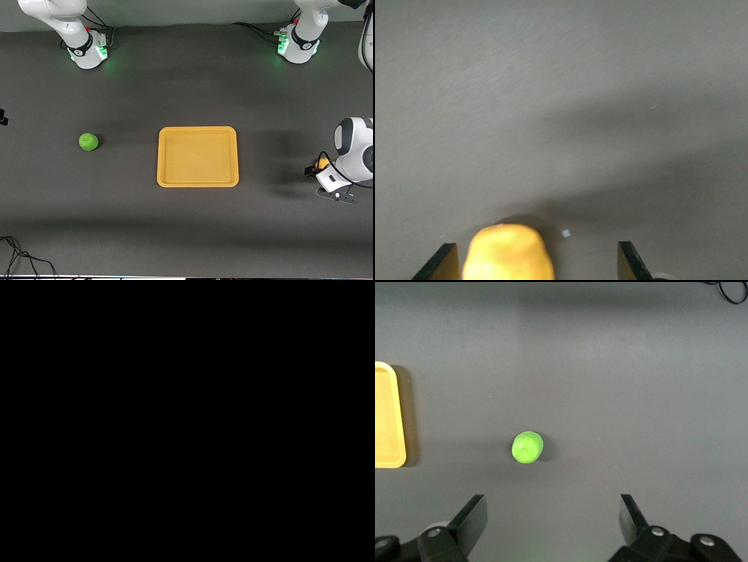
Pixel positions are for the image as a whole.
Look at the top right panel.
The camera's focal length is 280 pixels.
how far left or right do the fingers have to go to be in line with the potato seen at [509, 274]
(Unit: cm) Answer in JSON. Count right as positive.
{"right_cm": -2.2}

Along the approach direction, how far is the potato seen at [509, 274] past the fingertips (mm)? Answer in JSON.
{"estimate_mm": 22}

